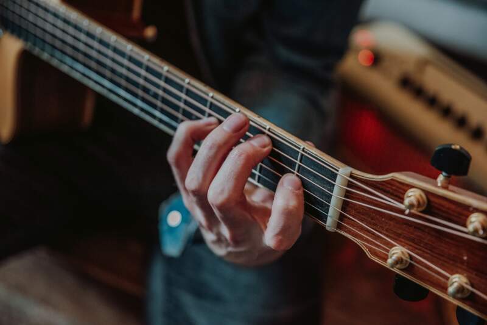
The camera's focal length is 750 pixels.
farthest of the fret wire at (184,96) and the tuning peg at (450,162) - The fret wire
